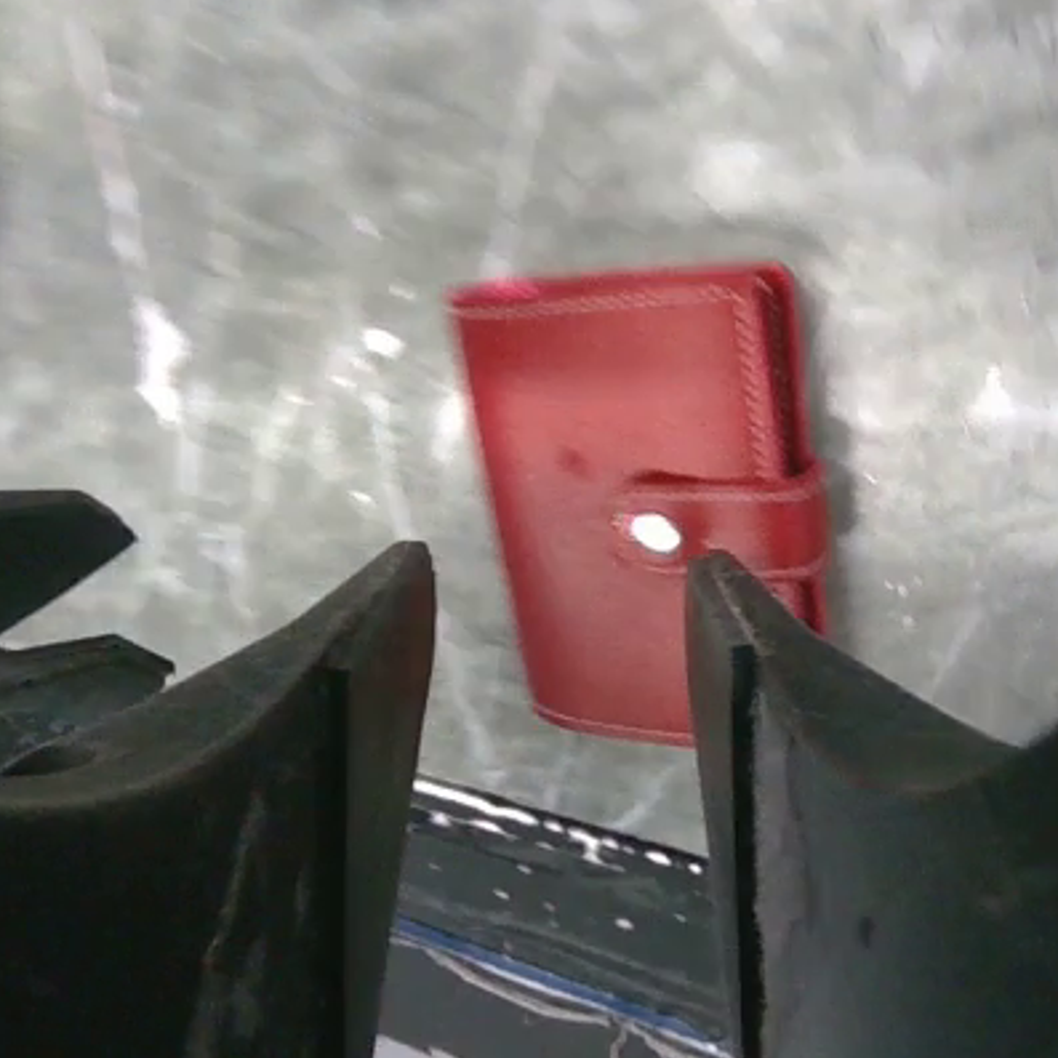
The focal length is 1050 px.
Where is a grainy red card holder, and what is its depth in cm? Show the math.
Location: (638, 395)
Edges: (619, 272), (686, 741)
Apparent size = √((686 − 619)² + (741 − 272)²) = 474 px
True size ≈ 10.6 cm
Depth = focal length × true size ÷ apparent size = 1050 × 10.6 ÷ 474 = 23.5 cm
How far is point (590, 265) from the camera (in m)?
0.23
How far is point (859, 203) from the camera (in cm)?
19.7
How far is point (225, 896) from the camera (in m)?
0.06
